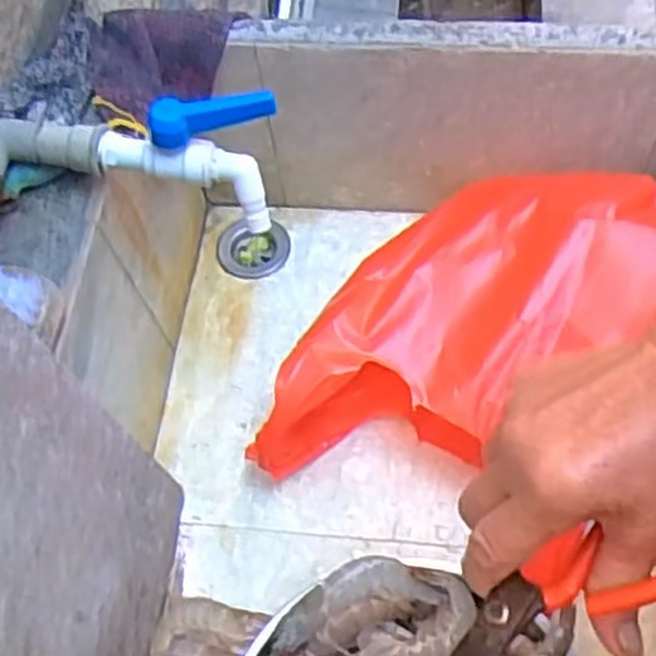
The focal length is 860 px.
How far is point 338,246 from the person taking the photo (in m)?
0.77

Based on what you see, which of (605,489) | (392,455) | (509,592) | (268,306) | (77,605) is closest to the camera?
(605,489)

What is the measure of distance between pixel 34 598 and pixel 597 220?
44.2 cm

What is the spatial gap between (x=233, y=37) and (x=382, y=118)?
12.7cm

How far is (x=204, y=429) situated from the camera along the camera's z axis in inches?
27.06

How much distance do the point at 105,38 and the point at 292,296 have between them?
25.0cm

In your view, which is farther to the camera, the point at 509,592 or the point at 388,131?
the point at 388,131

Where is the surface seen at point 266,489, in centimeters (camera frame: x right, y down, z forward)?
(-4.7, 12.3, 65.9)

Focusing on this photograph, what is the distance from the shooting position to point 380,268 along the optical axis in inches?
25.86

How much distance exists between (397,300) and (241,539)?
0.21m

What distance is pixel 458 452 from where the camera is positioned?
65.5 centimetres

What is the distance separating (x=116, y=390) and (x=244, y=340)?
0.486ft

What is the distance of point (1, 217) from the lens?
1.844 ft

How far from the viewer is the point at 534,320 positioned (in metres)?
0.60

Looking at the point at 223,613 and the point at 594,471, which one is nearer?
the point at 594,471

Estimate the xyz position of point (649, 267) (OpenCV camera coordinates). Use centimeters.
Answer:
(22.4, -4.2, 59.8)

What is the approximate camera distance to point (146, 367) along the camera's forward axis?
2.144 feet

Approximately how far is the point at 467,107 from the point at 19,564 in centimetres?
44.5

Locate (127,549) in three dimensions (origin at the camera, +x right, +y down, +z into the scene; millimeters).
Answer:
(-131, 145, 566)

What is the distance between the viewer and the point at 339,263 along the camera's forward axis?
0.76 meters

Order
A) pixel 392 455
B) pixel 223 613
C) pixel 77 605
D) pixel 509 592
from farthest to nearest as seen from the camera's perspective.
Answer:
pixel 392 455, pixel 223 613, pixel 77 605, pixel 509 592

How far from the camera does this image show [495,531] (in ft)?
1.10

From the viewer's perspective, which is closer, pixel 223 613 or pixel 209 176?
pixel 209 176
